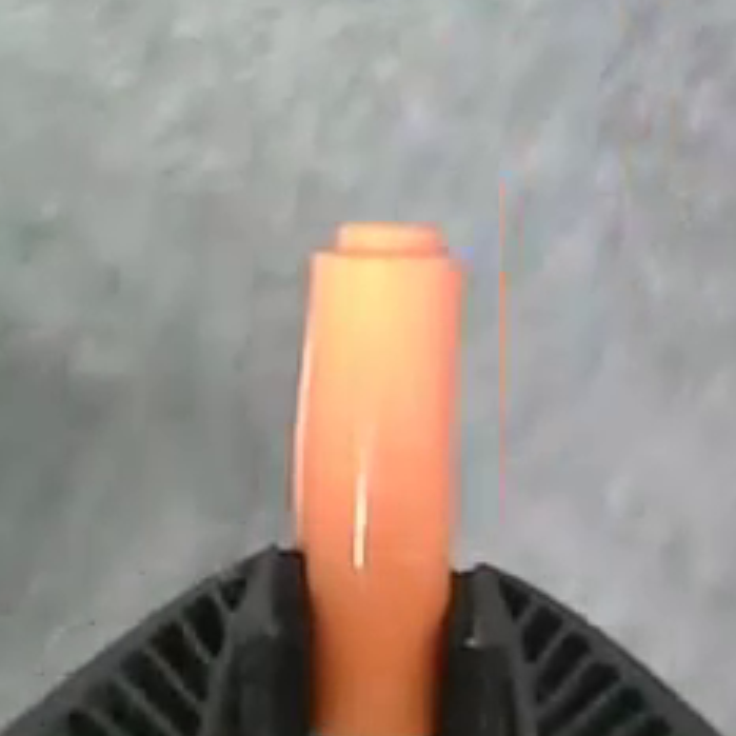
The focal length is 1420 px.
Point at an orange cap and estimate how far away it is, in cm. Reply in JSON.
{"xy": [374, 421], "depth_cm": 12.3}
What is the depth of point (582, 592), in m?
0.270
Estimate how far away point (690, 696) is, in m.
0.269
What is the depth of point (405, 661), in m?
0.125
